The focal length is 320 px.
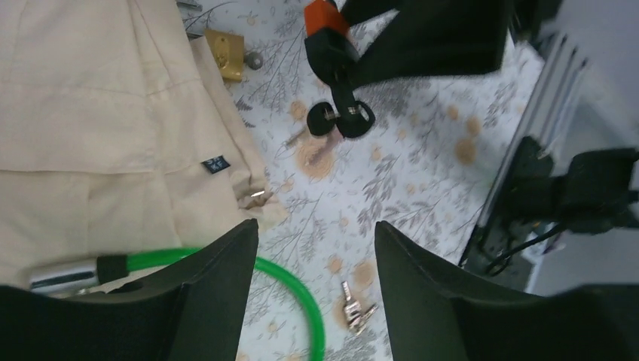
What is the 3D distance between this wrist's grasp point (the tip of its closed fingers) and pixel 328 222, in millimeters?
209

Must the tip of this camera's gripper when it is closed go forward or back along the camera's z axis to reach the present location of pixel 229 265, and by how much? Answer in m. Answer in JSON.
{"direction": "back", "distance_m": 0.049}

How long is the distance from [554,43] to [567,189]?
1.037 ft

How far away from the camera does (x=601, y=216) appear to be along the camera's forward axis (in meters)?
0.337

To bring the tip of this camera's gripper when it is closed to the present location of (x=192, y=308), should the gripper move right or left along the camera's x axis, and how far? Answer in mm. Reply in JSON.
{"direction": "left", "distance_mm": 27}

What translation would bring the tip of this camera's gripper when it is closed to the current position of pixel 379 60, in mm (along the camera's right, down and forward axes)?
(33, -84, 22)

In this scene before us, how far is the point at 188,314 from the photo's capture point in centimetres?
7.0

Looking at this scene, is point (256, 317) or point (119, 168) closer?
point (119, 168)

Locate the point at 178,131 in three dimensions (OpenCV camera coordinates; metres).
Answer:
(-0.119, -0.044, 0.270)

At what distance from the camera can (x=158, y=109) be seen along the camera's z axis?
0.874 ft

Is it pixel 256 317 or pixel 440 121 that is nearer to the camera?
pixel 256 317

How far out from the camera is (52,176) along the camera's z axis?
0.701 ft

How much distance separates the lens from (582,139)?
0.538m

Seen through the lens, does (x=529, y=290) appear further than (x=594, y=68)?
No

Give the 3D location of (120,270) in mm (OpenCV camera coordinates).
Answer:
(-153, 66, 246)

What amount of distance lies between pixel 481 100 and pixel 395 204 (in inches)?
8.41

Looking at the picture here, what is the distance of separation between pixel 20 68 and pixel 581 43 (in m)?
0.744

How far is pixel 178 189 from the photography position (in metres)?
0.262

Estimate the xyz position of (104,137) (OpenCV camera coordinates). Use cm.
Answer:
(-15.7, -3.4, 23.2)

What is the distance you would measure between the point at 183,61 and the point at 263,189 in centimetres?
13.2

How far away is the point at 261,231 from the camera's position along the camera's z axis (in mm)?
319

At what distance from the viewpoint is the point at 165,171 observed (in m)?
0.262

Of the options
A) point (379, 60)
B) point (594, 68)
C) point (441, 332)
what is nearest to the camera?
point (441, 332)

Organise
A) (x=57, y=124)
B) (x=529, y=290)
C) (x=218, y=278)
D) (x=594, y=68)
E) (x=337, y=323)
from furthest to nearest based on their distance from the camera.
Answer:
(x=594, y=68)
(x=529, y=290)
(x=337, y=323)
(x=57, y=124)
(x=218, y=278)

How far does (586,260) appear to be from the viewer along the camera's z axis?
514 mm

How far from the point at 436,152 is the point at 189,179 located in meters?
0.304

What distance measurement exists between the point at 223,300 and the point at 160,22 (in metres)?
0.265
